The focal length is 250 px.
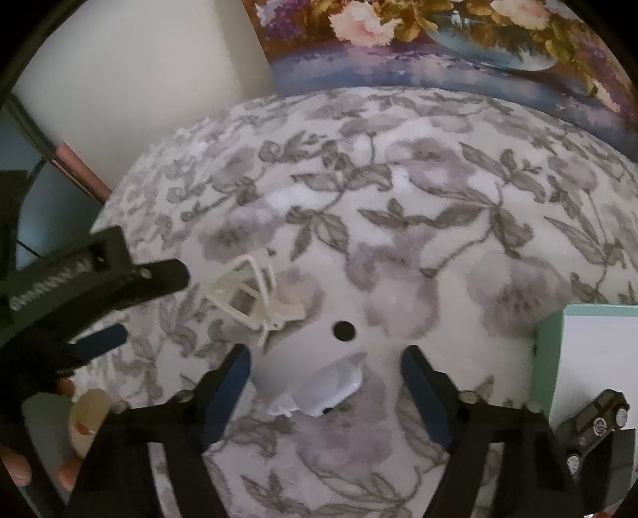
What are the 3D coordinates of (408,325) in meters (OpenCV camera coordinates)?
(0.046, 0.024, 0.125)

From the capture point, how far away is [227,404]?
8.2cm

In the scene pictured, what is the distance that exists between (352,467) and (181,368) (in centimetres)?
14.1

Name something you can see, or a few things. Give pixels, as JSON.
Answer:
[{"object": "dark toy car", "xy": [598, 422]}, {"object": "floral painting", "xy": [439, 52]}, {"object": "mint-green box", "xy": [590, 343]}]

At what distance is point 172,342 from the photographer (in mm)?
170

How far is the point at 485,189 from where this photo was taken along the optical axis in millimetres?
140

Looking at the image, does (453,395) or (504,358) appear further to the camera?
(504,358)

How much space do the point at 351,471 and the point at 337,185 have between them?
0.192 m

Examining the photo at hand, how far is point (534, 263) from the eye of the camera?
11.1 centimetres

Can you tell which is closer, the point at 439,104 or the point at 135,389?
the point at 135,389

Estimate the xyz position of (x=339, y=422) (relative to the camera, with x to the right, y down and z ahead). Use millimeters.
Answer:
(9, 76, 115)

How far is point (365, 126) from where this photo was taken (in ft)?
0.670

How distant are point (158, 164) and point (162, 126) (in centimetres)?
24.8

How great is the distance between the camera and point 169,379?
0.158 metres

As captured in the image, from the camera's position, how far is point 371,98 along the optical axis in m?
0.228

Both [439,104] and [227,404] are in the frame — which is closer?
[227,404]

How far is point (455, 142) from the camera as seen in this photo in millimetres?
165

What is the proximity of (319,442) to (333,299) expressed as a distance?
0.084 meters
